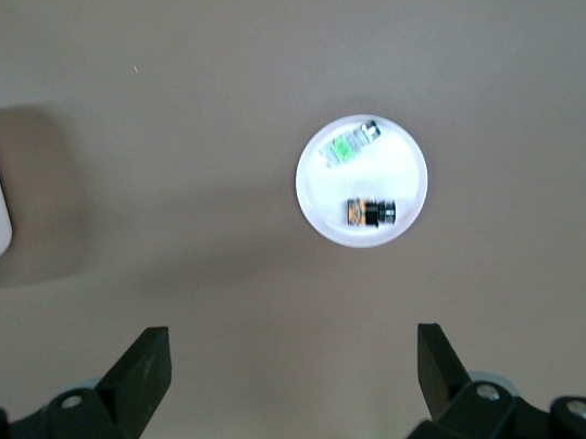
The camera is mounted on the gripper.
To get the orange switch farther from the gripper, should someone slide it right or left in the camera image?
right

Gripper's trailing side when heading for the green-and-grey component, camera view: left or right?
left

Suppose someone nudged the green-and-grey component farther from the gripper. In the camera's view, would it shift right or left?
right

